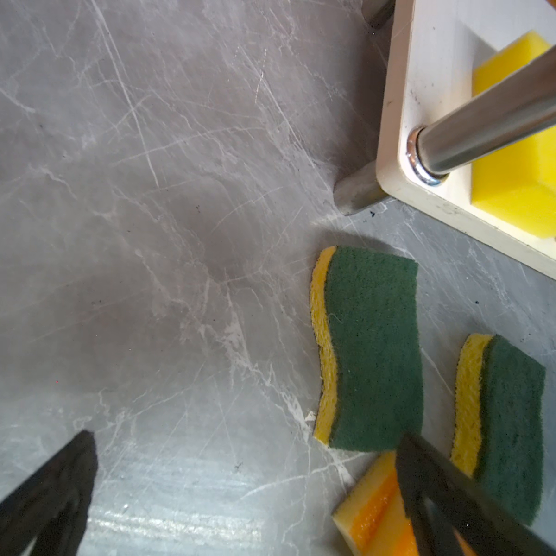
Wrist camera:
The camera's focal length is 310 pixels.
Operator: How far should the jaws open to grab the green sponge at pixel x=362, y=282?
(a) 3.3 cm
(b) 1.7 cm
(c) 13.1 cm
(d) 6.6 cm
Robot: (d) 6.6 cm
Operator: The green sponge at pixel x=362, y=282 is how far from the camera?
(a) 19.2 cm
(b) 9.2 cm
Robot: (a) 19.2 cm
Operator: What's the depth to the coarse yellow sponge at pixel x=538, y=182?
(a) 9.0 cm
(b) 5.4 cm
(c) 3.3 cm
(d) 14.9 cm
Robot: (d) 14.9 cm
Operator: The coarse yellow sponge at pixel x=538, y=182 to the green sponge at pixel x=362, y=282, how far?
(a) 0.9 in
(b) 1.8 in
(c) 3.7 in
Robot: (c) 3.7 in
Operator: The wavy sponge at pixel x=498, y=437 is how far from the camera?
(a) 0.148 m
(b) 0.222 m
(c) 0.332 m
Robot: (b) 0.222 m
